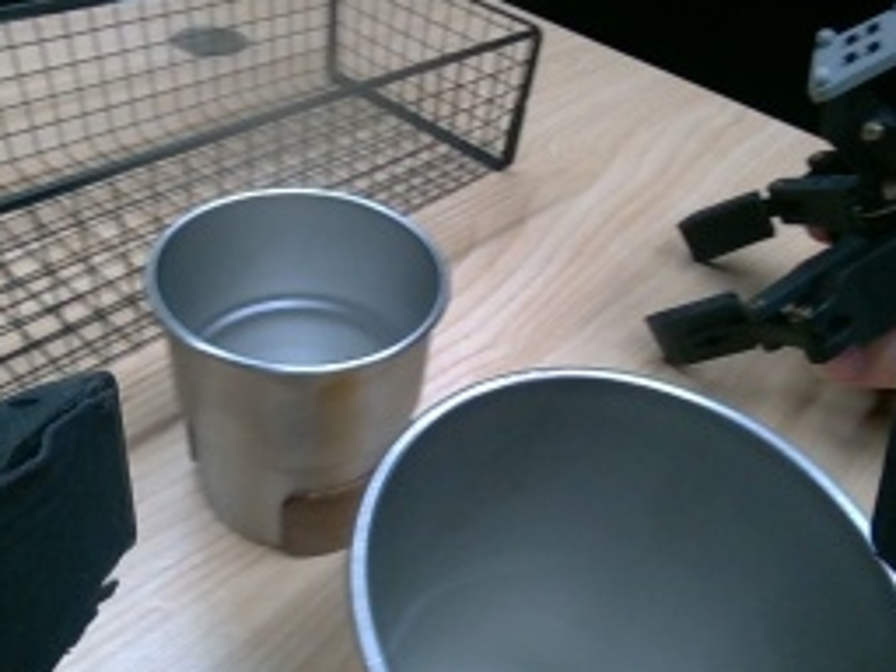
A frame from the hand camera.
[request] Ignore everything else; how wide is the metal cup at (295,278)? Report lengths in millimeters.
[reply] 66 mm
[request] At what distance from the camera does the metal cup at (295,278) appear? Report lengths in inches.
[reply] 10 in
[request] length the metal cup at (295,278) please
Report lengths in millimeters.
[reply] 104 mm
